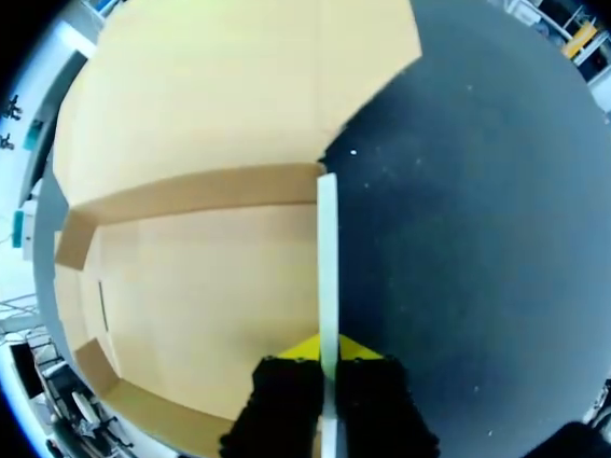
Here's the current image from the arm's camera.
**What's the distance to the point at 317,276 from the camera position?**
104 mm.

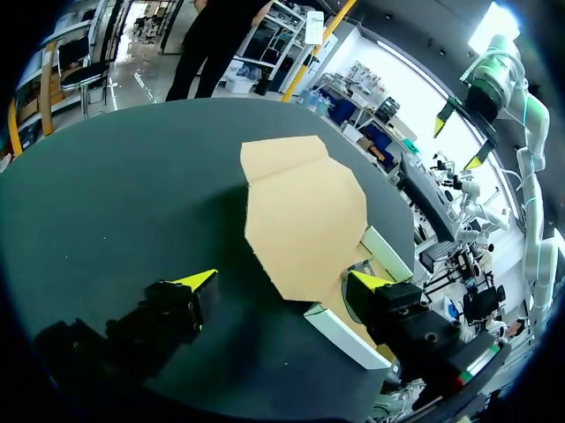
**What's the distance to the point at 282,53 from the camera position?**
2645 mm.

